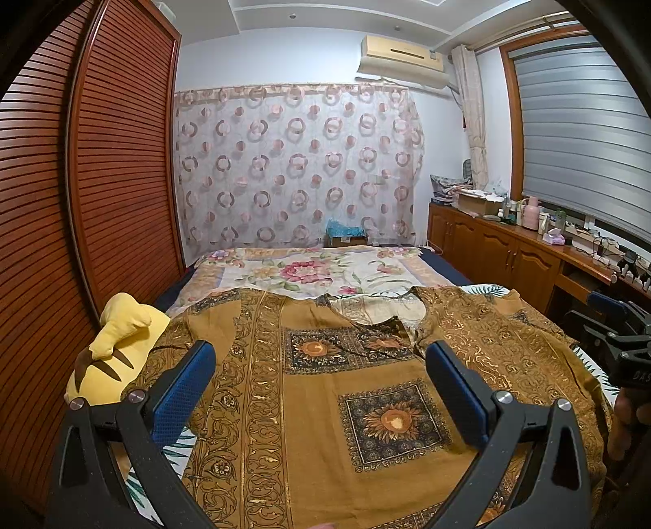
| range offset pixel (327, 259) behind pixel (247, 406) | 1.16 metres |
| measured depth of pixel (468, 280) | 1.12 metres |
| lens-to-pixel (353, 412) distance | 0.22 metres |
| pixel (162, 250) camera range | 0.97 metres |
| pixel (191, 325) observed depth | 0.29 metres |
